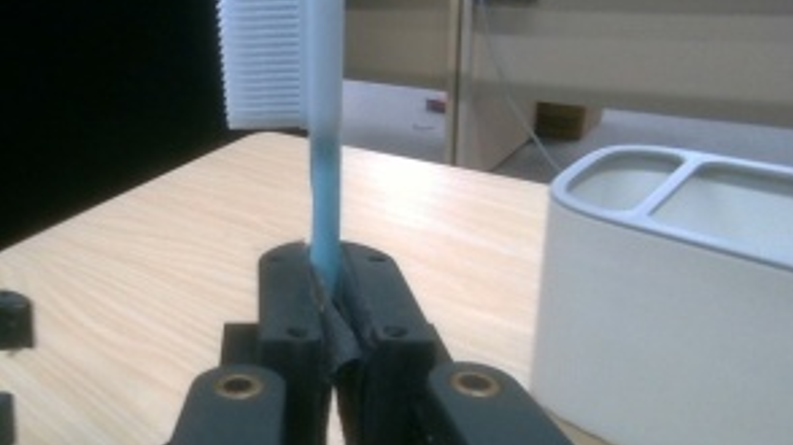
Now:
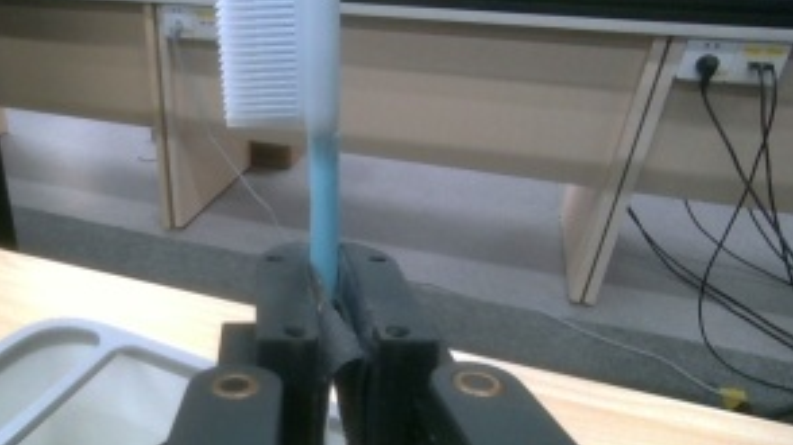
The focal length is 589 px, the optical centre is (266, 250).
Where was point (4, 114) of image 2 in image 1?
hidden
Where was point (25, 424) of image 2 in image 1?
[660, 200]
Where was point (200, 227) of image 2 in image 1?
hidden
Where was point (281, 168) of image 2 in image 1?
[571, 139]
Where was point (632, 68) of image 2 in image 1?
out of view
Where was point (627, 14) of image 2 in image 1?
out of view
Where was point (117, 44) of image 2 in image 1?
[419, 7]
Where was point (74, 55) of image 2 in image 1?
[374, 21]
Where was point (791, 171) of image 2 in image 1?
out of view
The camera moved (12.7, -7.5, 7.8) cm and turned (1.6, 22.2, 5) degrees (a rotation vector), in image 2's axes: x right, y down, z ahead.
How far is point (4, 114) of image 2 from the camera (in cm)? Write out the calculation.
Match in image 1: hidden, so can't triangulate
Estimated depth ≈ 267.9 cm
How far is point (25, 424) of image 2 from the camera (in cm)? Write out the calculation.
Match in image 1: (660, 200)
Lens distortion: small
With the camera's turn undone = (660, 200) rotated by (-1.6, -22.2, -5) degrees = (382, 203)
Disparity in x = 382 - 25 = 357 px
Pixels from centre = 382 - 266 = 116 px
Depth = (focal length * move right - pixels from centre * move ahead) / disparity = (589 * 12.7 - 116 * 7.8) / 357 = (7480.3 - 904.8) / 357 = 6575.5 / 357 = 18.4 cm
